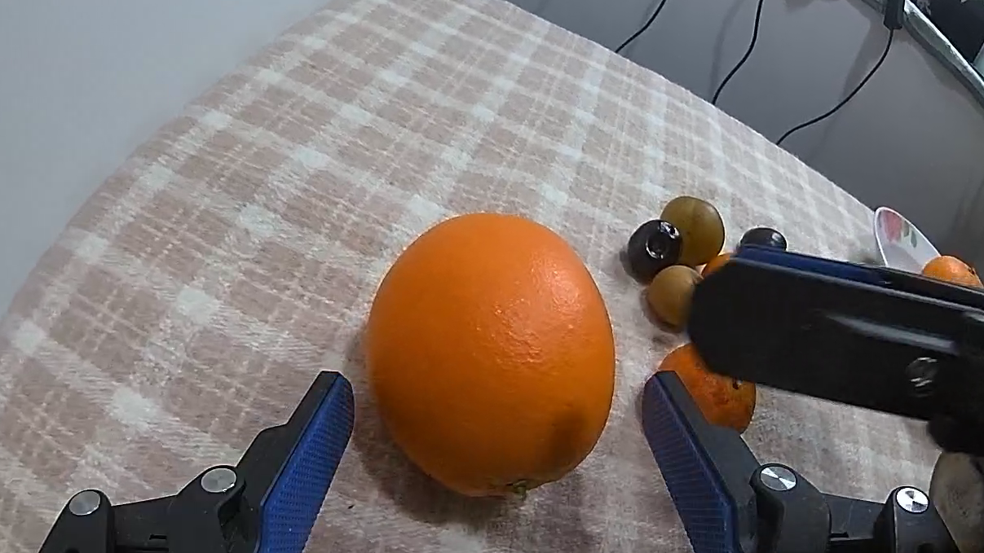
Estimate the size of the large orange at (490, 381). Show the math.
Physical size ≈ 6.9 cm
Endpoints: (490, 214), (490, 494)
Size in pixels = 494 - 214 = 280 px
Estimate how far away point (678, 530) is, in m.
0.139
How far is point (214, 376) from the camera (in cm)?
12.3
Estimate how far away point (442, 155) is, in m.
0.219
